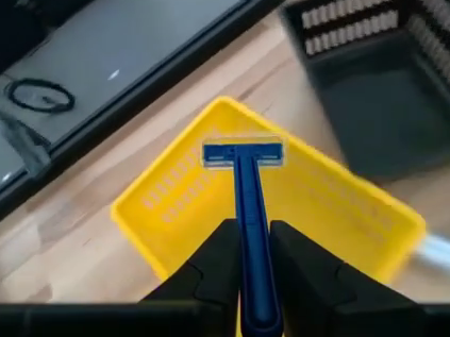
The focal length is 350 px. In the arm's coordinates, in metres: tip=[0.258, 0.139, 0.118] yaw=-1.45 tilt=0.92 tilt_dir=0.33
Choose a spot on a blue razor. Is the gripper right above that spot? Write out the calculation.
Blue razor: pixel (250, 224)
Spot straight below the gripper: (256, 238)
Gap right in the image: about 0.000 m
Gap up in the image: about 0.002 m
Image right, in the arm's axes = (cos(yaw), sin(yaw)) = (cos(-1.45), sin(-1.45)) = (0.121, -0.993)
Image up, in the arm's axes = (-sin(yaw), cos(yaw)) = (0.993, 0.121)
Move = gap right * image right + gap up * image up = 0.000 * (0.121, -0.993) + 0.002 * (0.993, 0.121) = (0.002, 0.000) m
Goal = tip + move = (0.258, 0.139) + (0.002, 0.000) = (0.260, 0.139) m
Length of the move = sqrt(0.002^2 + 0.000^2) = 0.002 m
Lined up (within 0.02 m)? 0.002 < 0.02, so yes
